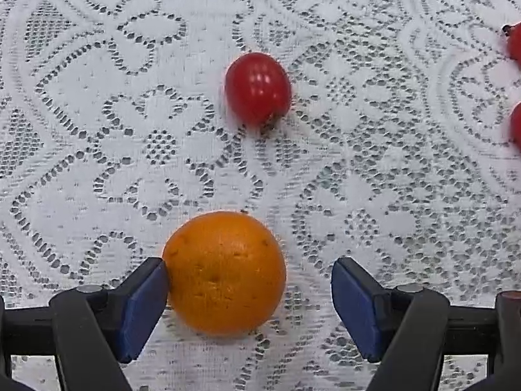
**Question:** Do you know how wide the red tomato is? Tell me briefly.
**Answer:** The breadth of the red tomato is about 0.031 metres.

**Question:** What's the depth of the red tomato in this frame? Tell me briefly.
**Answer:** Along the camera's viewing axis, the red tomato is 0.211 metres out.

